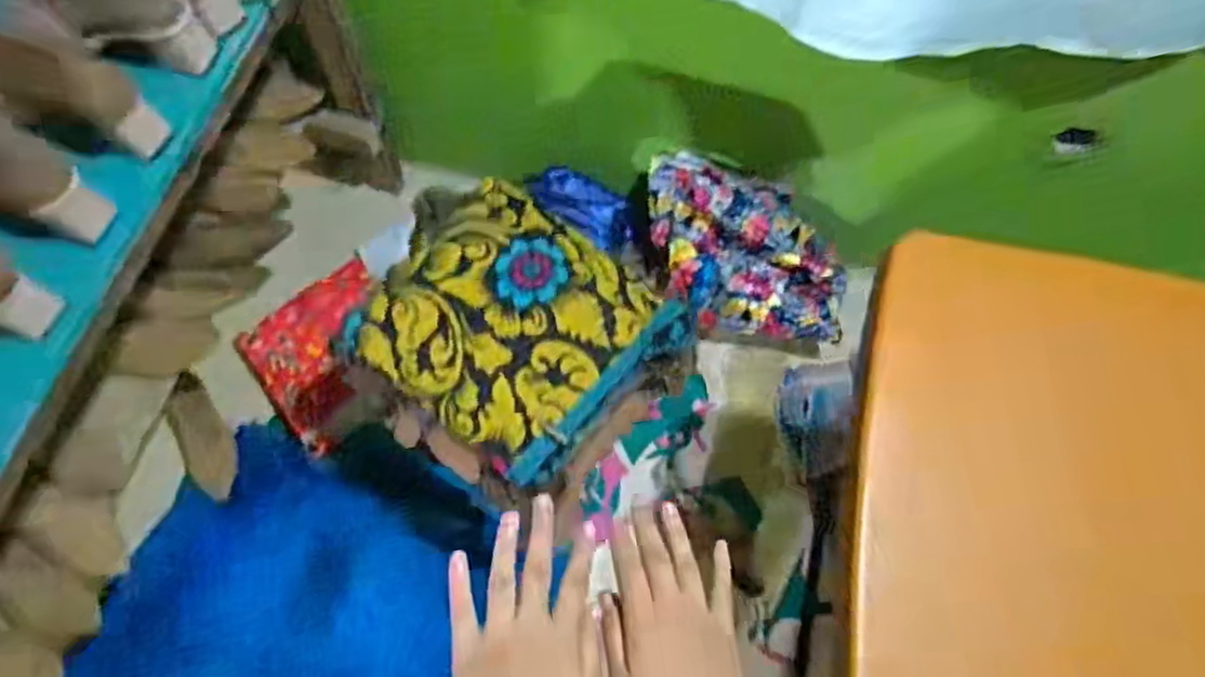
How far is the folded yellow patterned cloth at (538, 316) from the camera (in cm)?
81.8
